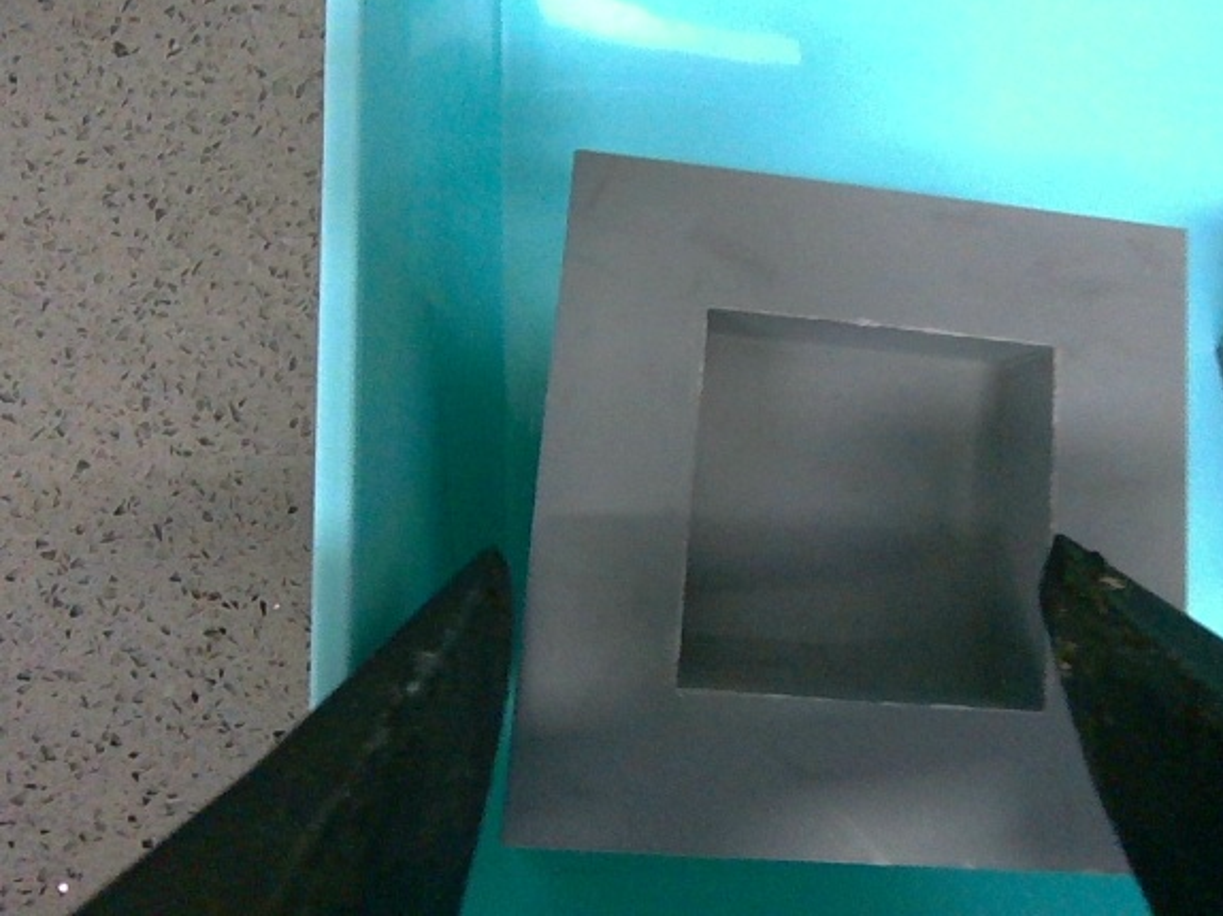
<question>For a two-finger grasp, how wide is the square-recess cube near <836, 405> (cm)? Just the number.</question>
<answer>8.6</answer>
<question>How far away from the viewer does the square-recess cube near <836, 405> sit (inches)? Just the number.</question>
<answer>4.8</answer>
